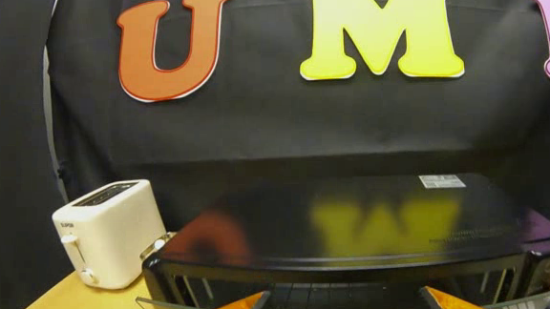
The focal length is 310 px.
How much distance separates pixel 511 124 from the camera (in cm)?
45.7

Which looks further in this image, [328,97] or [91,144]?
[91,144]

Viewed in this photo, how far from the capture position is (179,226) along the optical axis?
0.616 m

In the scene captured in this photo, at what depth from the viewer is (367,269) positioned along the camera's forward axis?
5.94 inches

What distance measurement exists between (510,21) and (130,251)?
0.864 metres

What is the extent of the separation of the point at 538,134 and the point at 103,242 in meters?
0.811

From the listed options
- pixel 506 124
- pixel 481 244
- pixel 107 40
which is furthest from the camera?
pixel 107 40

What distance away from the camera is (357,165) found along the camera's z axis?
1.716ft

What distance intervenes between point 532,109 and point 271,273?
0.608 m

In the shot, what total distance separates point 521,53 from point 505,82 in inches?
3.60

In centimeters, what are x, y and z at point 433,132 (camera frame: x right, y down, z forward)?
(28.0, -5.0, 49.2)

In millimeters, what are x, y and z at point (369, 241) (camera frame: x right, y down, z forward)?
(59, 64, 181)

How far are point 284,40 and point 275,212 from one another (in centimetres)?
41.2

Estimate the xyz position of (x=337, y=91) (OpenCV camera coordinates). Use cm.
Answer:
(10.7, -13.0, 52.4)

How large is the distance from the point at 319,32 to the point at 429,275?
1.677ft

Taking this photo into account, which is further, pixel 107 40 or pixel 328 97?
pixel 107 40

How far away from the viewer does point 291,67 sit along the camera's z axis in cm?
53.8

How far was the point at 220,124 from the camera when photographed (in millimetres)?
570

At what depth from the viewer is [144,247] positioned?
1.549 ft

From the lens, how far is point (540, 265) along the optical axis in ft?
0.389

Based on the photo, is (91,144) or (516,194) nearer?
(516,194)

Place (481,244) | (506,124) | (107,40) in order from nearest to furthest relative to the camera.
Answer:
1. (481,244)
2. (506,124)
3. (107,40)

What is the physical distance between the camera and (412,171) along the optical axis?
1.656 feet
